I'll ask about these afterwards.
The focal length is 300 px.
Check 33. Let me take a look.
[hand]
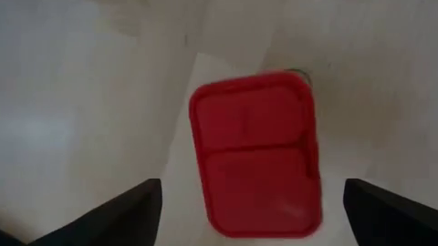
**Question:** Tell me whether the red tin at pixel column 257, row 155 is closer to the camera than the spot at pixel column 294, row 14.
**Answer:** Yes.

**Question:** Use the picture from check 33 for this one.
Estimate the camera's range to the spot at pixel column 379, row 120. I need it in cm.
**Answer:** About 17.5 centimeters.

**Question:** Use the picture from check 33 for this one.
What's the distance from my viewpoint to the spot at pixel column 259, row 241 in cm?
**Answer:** About 21.4 centimeters.

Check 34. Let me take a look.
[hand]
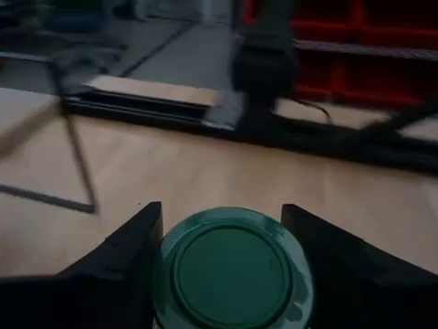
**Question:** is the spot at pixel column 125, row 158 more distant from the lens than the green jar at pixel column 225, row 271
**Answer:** Yes.

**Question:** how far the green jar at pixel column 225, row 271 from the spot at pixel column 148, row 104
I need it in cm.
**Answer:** About 50.5 centimeters.

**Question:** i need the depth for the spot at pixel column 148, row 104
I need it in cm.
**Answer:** About 54.1 centimeters.

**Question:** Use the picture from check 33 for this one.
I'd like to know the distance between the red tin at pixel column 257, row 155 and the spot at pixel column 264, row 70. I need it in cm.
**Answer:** About 9.0 centimeters.

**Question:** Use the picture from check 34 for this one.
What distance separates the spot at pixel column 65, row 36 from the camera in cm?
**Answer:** About 250.3 centimeters.

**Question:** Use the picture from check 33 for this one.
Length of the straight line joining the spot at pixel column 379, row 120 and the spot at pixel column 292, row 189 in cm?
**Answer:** About 9.7 centimeters.

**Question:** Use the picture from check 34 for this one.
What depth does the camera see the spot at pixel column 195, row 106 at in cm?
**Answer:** About 53.3 centimeters.

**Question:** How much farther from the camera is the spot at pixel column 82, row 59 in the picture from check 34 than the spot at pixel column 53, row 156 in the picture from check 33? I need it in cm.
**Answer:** 259.5 centimeters.

